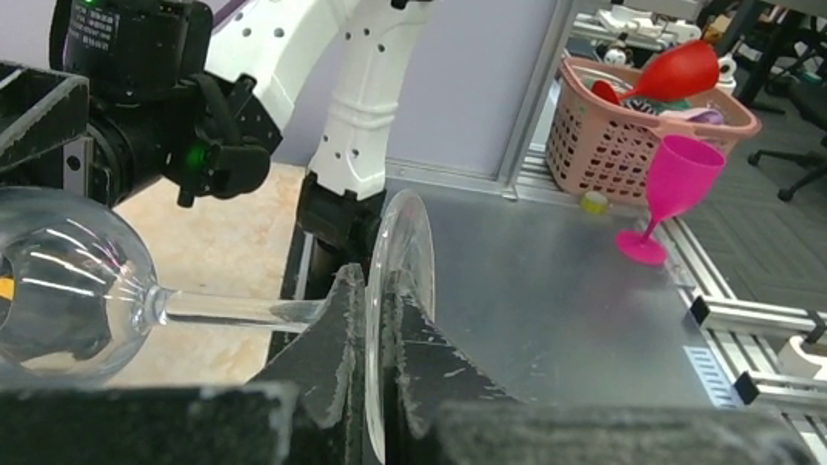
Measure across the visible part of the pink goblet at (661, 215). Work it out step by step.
Physical span ≈ 18.5 cm
Edge pixels: (638, 262), (698, 141)
Span in the image = √((698 − 638)² + (262 − 141)²) = 135 px
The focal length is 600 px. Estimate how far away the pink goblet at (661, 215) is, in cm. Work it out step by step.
Distance from the camera = focal length × physical span ÷ span in the image = 600 × 18.5 ÷ 135 = 82.2 cm
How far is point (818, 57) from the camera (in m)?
3.391
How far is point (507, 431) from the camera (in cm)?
3.3
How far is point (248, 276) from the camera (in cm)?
69.4
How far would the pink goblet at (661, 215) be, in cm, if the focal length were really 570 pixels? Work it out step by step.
Distance from the camera = focal length × physical span ÷ span in the image = 570 × 18.5 ÷ 135 = 78.1 cm
